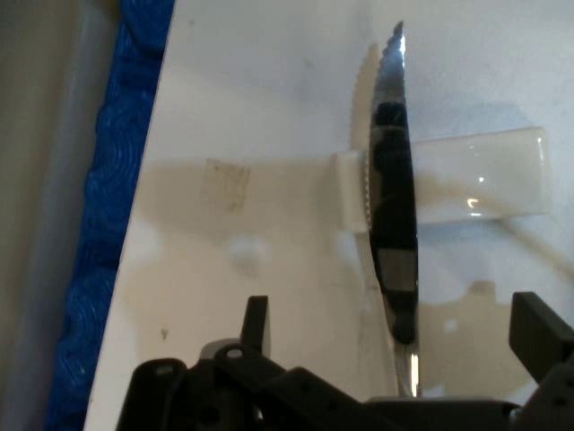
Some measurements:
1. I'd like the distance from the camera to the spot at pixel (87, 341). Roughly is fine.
Its depth is about 466 millimeters.
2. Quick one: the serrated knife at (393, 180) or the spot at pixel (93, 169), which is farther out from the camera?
Farther: the spot at pixel (93, 169)
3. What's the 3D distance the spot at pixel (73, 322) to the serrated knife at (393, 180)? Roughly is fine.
They're about 373 millimeters apart.
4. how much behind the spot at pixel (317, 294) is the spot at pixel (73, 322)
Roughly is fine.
About 245 millimeters further away.
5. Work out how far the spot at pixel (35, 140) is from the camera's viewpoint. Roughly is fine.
Estimated at 421 millimeters.
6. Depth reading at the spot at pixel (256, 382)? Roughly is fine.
Somewhere near 114 millimeters.
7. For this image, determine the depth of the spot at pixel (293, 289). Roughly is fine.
Depth: 226 millimeters.
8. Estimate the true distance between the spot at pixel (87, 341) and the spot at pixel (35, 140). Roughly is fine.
approx 173 millimeters
